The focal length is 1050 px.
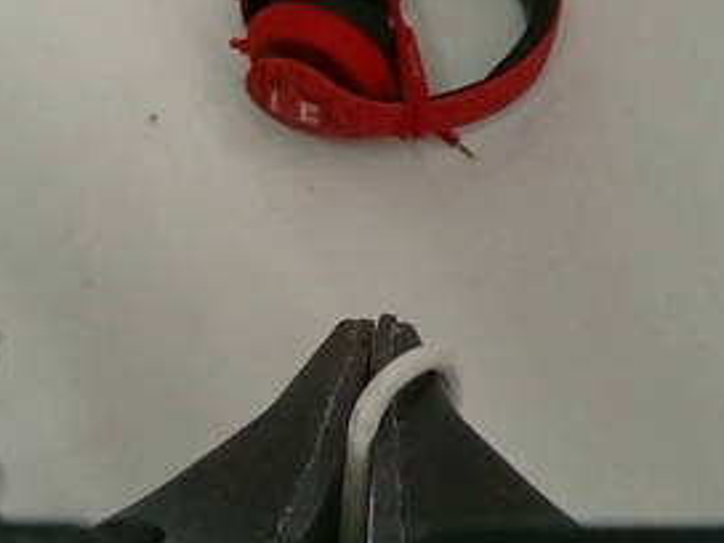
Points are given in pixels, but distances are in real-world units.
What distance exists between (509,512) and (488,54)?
542 mm

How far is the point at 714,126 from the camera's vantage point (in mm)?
570

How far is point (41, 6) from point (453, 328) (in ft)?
1.094

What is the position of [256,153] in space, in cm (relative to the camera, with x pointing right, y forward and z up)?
(-5.9, 59.5, 6.8)

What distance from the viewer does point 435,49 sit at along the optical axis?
1.987ft

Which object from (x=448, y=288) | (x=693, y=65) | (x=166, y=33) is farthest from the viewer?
(x=166, y=33)

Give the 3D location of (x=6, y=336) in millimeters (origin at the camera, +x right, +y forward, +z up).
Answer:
(-189, 569, -34)

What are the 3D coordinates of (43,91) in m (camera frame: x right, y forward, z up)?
(-0.189, 0.627, 0.107)

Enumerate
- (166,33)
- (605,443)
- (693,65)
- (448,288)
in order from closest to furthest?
1. (605,443)
2. (448,288)
3. (693,65)
4. (166,33)

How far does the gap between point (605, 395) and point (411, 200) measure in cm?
14.8

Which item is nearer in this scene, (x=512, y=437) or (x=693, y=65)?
(x=512, y=437)

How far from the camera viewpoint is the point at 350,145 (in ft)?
1.939

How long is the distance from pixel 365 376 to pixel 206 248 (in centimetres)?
46.6

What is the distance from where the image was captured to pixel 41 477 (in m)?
0.537

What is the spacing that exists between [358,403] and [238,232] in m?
0.475

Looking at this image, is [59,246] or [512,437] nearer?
[512,437]

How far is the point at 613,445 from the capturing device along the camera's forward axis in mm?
510

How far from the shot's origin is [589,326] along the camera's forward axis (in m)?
0.534

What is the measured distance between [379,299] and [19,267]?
0.200m

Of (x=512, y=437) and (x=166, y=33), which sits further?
(x=166, y=33)

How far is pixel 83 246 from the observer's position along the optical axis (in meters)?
0.585

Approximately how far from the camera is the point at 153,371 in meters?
0.552

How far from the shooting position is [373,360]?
0.125 meters
